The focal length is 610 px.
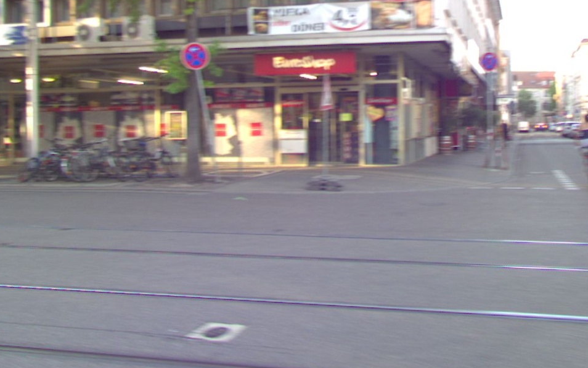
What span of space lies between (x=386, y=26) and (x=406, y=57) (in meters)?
2.66

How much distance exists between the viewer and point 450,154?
25.2 meters

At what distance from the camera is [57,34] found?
20912mm

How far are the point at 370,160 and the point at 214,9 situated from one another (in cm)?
693

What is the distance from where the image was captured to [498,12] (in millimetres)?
56816

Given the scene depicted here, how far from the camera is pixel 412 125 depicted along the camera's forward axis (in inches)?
771

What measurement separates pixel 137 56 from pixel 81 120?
4.41 m

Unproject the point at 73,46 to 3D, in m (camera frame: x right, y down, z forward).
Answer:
(-6.35, -3.92, 18.57)

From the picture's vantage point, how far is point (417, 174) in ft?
55.0

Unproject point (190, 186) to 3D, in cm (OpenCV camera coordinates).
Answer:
(-239, 4, 1495)

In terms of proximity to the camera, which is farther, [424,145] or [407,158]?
[424,145]

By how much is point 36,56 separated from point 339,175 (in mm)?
8978

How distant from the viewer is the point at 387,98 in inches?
724

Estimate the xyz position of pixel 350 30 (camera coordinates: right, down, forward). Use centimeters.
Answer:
(153, -400, 1628)

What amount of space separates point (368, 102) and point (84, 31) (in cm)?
920

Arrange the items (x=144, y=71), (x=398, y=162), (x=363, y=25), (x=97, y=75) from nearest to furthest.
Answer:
(x=363, y=25), (x=398, y=162), (x=144, y=71), (x=97, y=75)

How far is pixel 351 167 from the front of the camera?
740 inches

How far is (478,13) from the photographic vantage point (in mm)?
38625

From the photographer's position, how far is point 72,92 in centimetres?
2201

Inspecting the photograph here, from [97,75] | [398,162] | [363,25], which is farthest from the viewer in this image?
[97,75]

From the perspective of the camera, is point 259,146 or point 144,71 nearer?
point 259,146

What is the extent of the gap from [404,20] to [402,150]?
3.95 m

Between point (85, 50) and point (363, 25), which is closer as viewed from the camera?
point (363, 25)
